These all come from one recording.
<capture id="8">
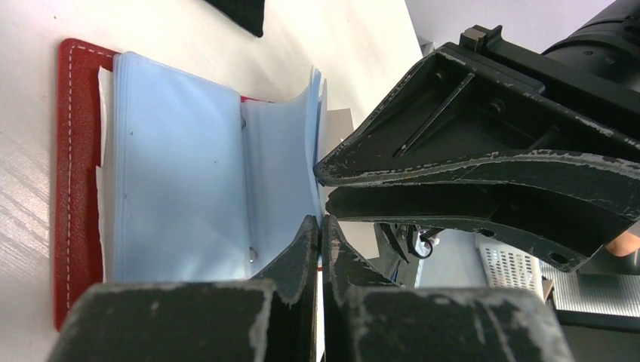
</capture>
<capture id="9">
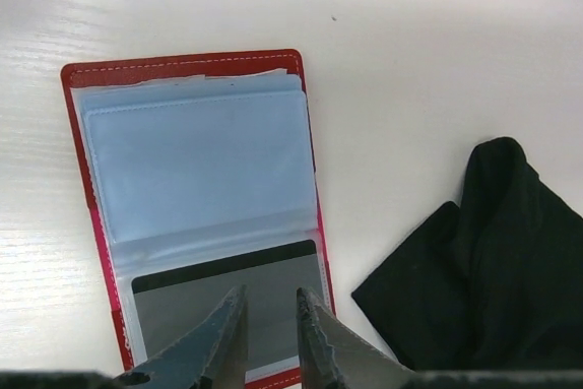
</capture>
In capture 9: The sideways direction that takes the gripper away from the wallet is right.
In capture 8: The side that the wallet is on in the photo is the left.
